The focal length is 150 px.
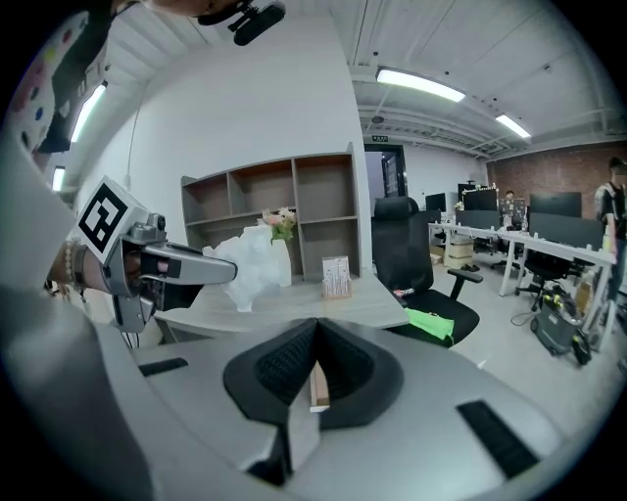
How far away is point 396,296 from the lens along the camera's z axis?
1.705ft

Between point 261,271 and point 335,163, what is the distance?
666 mm

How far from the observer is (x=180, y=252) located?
12.0 cm

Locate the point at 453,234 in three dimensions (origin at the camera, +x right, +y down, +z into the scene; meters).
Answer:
(2.390, -0.244, 2.055)

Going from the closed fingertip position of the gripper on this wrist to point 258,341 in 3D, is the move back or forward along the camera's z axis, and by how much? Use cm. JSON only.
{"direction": "back", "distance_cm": 4.3}

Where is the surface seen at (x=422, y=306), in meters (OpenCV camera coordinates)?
(0.648, 0.360, 0.761)

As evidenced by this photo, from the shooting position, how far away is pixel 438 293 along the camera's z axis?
84.9cm

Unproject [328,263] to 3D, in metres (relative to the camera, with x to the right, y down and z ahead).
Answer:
(0.041, 0.055, 0.520)

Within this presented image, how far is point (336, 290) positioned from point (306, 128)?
0.790m

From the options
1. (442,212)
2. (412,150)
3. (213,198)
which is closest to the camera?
(213,198)

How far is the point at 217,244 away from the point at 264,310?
55.4 centimetres

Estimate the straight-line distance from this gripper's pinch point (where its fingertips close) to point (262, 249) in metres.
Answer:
0.104

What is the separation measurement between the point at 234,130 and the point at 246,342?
3.313 ft

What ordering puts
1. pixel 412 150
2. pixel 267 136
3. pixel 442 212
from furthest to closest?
pixel 412 150
pixel 442 212
pixel 267 136

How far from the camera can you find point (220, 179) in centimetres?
63.4

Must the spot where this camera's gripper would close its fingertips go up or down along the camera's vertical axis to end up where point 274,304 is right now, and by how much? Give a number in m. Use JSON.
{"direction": "down", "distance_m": 0.149}

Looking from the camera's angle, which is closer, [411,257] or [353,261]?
[353,261]

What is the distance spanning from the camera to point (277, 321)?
40.2 centimetres

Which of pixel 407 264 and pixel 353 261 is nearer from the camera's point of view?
pixel 353 261

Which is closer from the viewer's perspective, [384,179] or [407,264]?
[407,264]

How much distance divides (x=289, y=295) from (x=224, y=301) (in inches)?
10.70

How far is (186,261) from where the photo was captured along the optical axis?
0.120 metres

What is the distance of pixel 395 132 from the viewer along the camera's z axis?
103.76 inches

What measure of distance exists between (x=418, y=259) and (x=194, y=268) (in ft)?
3.853

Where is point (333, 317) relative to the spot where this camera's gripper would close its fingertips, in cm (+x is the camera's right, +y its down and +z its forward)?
(5.4, 14.6, 29.3)

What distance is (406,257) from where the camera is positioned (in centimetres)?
95.3

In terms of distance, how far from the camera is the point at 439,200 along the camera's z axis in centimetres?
229.9
